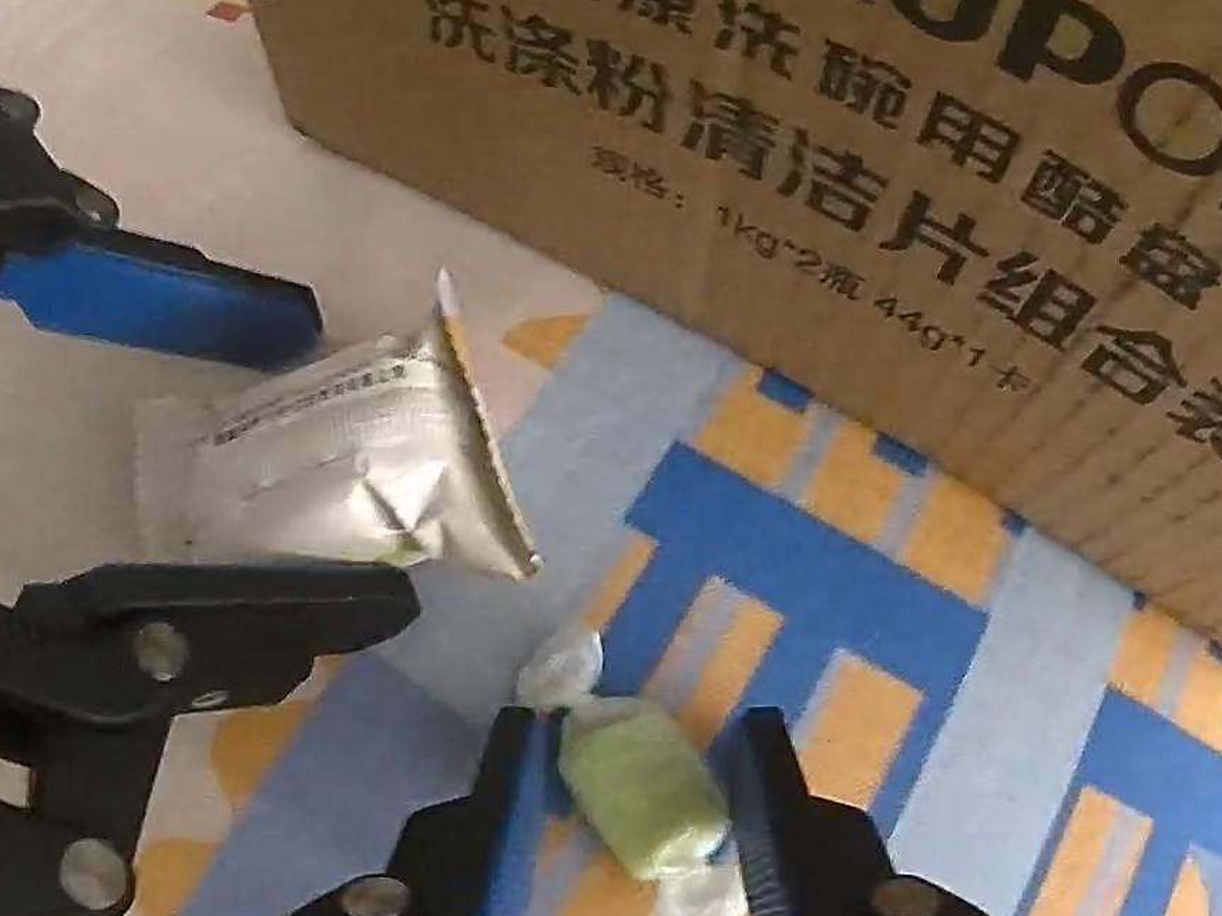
<question>To place the cardboard box seen at x=1135, y=3 at the white snack pouch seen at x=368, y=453, which direction across the image would it travel, left or right?</question>
<answer>left</answer>
<question>hey, in this photo is the pale green candy on the left or right side of the cardboard box seen at x=1135, y=3?</question>
<answer>left</answer>
<question>What depth direction, closer to the camera or farther from it, takes the cardboard box seen at x=1135, y=3 to the white snack pouch?</question>
<answer>farther</answer>
